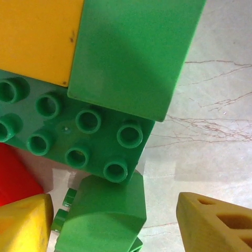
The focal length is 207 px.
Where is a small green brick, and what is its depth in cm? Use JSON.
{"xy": [103, 215], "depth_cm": 7.5}
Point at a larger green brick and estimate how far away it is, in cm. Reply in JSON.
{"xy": [66, 131], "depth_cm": 8.1}
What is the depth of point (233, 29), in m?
0.082
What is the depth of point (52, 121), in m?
0.080
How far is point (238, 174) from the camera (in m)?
0.101
